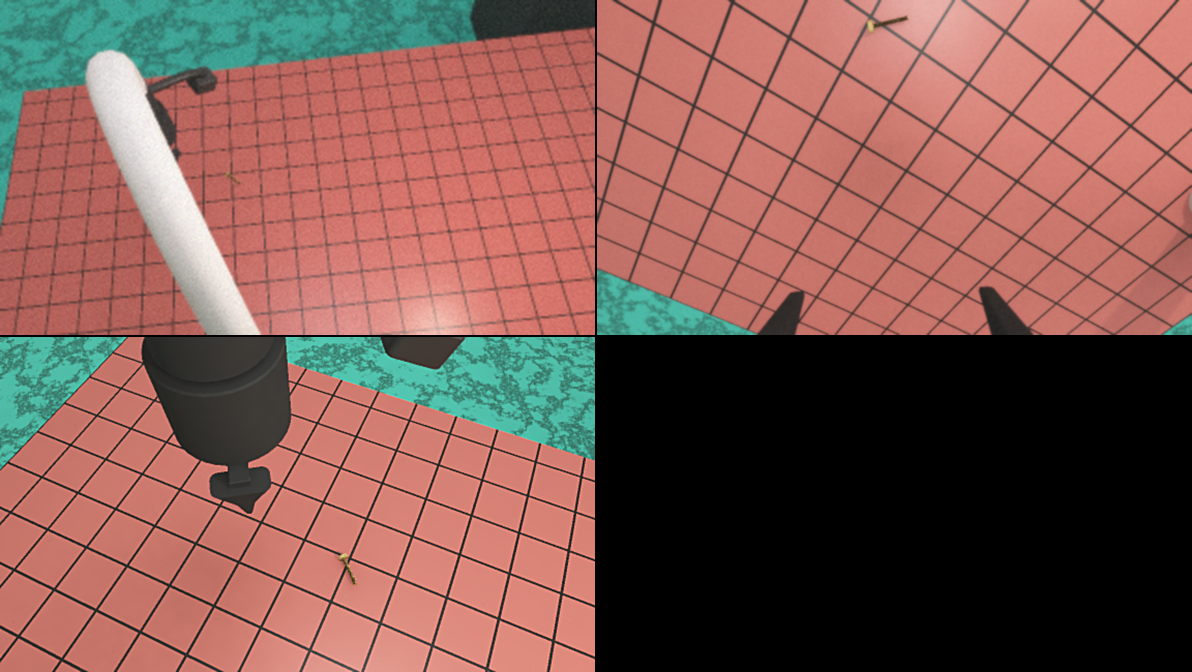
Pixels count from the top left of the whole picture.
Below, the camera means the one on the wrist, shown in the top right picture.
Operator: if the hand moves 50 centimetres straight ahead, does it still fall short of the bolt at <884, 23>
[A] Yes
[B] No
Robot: B
